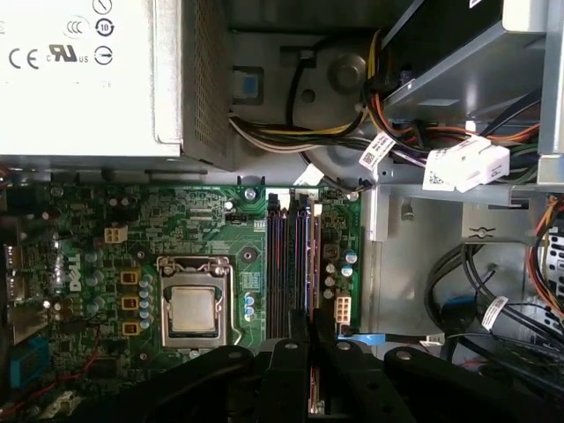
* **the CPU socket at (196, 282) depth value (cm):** 24.3
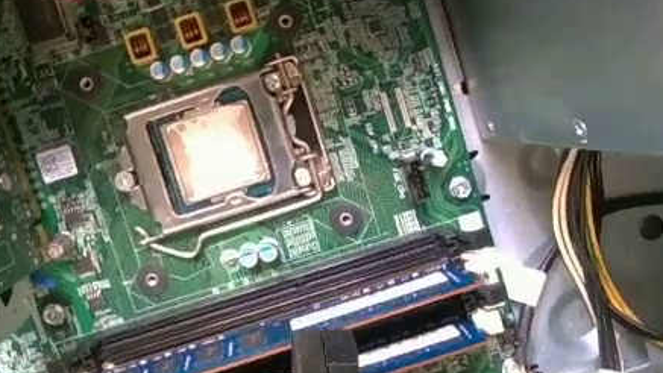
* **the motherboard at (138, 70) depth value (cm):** 21.5
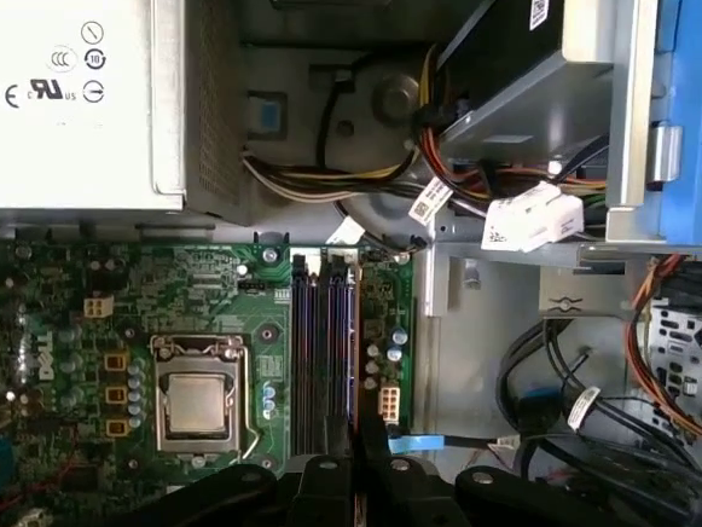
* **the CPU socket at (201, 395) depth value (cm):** 25.9
